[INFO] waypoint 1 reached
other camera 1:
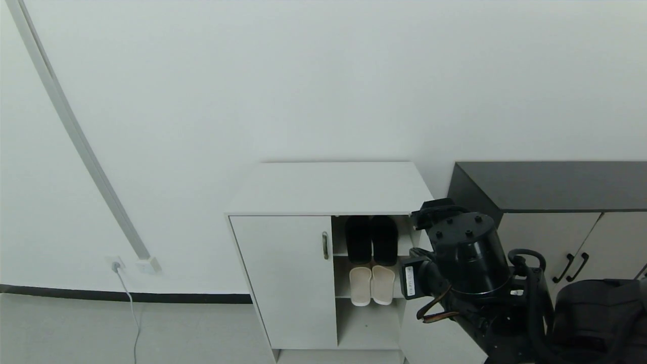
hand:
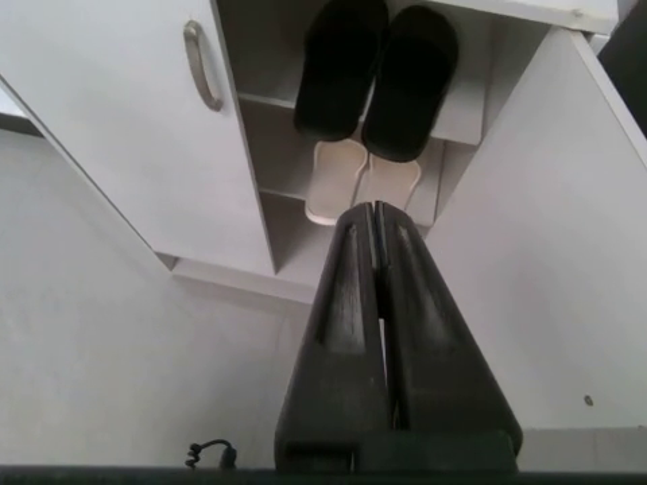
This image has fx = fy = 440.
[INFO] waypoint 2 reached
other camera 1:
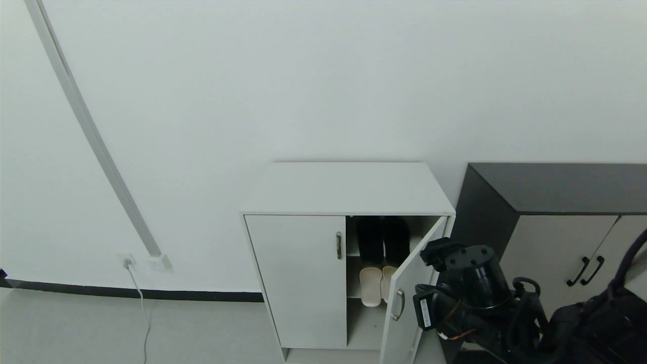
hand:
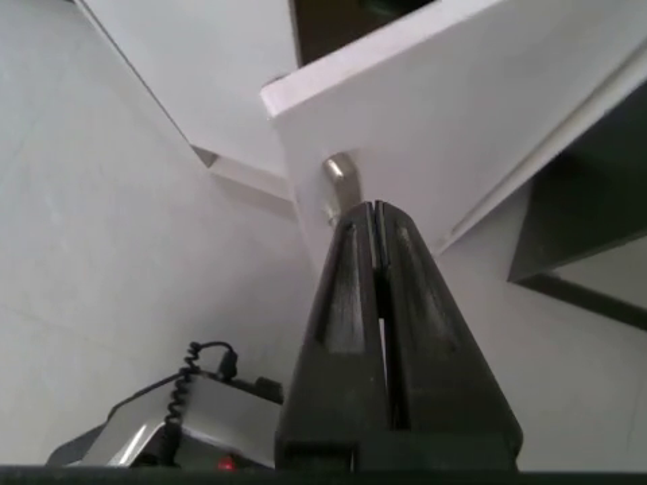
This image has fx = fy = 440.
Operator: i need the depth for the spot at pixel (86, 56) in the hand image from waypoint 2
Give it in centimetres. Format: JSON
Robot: {"estimate_cm": 110.0}
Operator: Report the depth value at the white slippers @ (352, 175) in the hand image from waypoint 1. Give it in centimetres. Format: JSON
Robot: {"estimate_cm": 72.6}
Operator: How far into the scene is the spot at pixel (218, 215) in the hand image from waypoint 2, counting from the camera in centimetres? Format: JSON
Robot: {"estimate_cm": 106.5}
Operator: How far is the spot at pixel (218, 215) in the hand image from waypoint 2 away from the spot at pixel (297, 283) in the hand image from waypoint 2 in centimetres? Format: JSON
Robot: {"estimate_cm": 24.9}
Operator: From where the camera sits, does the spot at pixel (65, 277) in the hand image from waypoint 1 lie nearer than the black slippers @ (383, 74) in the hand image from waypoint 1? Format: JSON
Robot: {"estimate": false}
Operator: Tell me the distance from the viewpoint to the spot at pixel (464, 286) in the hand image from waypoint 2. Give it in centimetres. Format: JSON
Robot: {"estimate_cm": 99.2}
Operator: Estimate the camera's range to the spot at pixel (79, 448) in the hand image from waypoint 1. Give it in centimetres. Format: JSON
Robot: {"estimate_cm": 100.9}
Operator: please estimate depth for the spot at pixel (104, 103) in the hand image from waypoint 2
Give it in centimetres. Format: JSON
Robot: {"estimate_cm": 108.0}
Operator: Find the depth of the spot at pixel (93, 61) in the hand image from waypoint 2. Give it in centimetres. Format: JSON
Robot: {"estimate_cm": 109.8}
